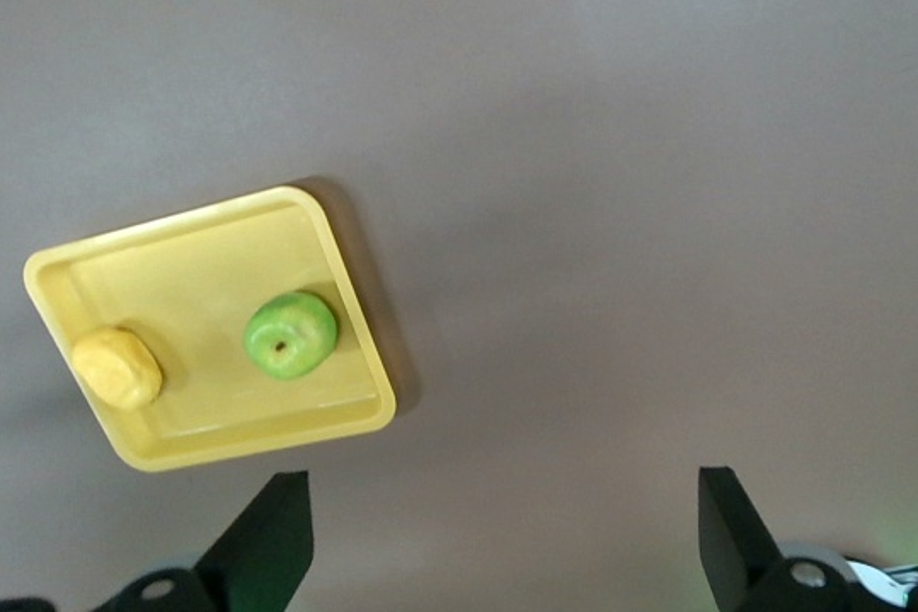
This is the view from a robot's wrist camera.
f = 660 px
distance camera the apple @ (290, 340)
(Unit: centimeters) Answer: Approximately 61.7 cm.
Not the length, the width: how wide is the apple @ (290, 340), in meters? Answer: Approximately 0.085 m.
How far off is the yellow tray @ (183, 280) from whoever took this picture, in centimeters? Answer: Approximately 68.1 cm.
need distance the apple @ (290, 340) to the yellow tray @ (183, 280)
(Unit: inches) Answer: Approximately 6.3 in.
